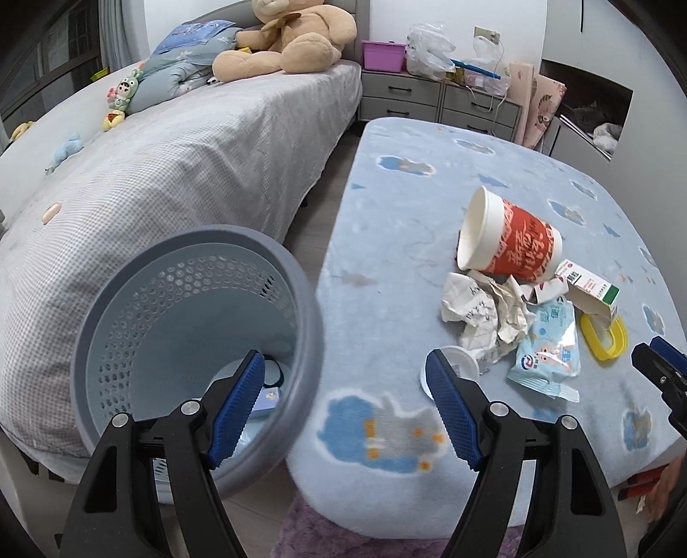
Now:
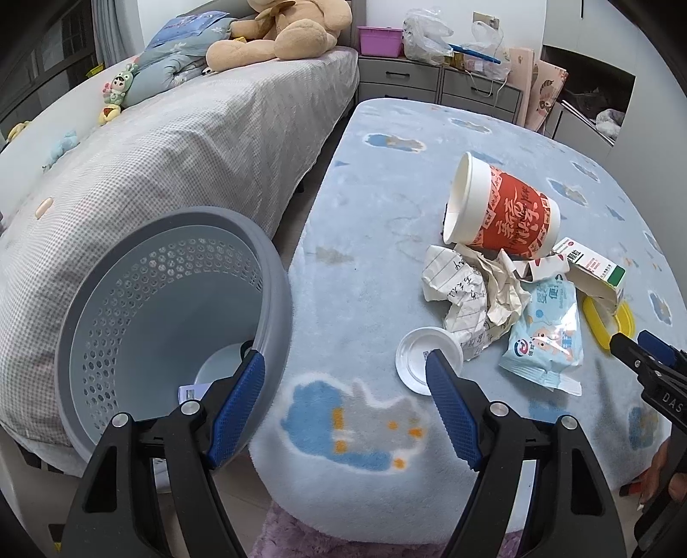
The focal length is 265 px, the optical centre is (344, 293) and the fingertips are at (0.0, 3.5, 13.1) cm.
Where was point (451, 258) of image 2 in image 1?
[468, 284]
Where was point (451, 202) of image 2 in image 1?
[464, 230]
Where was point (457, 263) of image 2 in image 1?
[473, 289]
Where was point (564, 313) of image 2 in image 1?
[564, 331]
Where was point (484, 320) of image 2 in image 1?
[496, 338]
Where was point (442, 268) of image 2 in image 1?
[460, 293]
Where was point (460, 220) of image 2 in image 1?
[476, 251]
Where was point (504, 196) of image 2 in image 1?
[514, 229]
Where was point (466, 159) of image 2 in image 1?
[482, 194]
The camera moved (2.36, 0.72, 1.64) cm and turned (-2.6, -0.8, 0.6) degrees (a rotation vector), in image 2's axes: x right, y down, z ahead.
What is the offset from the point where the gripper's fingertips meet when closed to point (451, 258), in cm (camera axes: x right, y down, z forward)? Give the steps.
Match in image 1: (468, 284)
Lens distortion: too large to triangulate
Depth ≈ 15.8 cm
Right of the camera ≈ 6.8 cm
Down from the camera ≈ -2.2 cm
Offset = (right, down, depth) − fingertips = (6.8, -2.2, 15.8) − (0.0, 3.5, 13.1) = (6.8, -5.7, 2.7) cm
Between the fingers? no
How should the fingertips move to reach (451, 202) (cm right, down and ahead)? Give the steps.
Match in image 1: (464, 230)
Lens distortion: too large to triangulate
Depth ≈ 20.5 cm
Right of the camera ≈ 9.1 cm
Down from the camera ≈ -7.8 cm
Offset = (right, down, depth) − fingertips = (9.1, -7.8, 20.5) − (0.0, 3.5, 13.1) = (9.1, -11.3, 7.4) cm
Between the fingers? no
